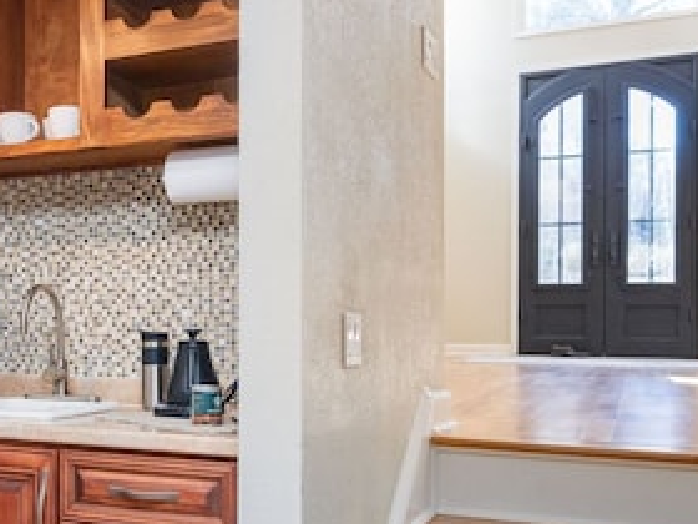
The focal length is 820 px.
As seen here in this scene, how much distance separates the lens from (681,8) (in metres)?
7.96

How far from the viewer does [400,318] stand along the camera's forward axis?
7.34 feet

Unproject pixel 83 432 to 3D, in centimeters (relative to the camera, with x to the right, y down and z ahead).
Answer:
(-63, 41, 186)

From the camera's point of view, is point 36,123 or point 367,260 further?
point 36,123

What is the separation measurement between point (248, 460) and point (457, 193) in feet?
22.6

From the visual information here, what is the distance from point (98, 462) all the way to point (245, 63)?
3.20 ft

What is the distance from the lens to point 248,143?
1610 millimetres

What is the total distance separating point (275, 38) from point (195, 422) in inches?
36.6

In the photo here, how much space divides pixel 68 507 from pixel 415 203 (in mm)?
1245

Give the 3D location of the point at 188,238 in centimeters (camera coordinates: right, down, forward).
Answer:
(-50, -7, 252)

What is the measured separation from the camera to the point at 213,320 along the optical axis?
8.10 feet

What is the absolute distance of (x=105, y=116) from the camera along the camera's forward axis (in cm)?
230

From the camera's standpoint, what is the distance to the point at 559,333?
802 centimetres

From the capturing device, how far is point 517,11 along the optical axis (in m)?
8.30

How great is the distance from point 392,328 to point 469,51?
667 cm

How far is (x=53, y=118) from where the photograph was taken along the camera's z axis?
2.37m

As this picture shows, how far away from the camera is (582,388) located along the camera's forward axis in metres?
4.67

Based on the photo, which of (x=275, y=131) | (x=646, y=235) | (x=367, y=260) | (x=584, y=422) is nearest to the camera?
(x=275, y=131)

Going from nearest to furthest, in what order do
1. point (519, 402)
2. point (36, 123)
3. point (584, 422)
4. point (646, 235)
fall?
point (36, 123) < point (584, 422) < point (519, 402) < point (646, 235)

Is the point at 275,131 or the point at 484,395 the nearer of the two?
the point at 275,131

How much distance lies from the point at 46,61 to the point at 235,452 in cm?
165

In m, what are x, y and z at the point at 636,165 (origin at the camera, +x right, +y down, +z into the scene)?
(2.41, -0.81, 7.96)

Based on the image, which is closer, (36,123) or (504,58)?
(36,123)
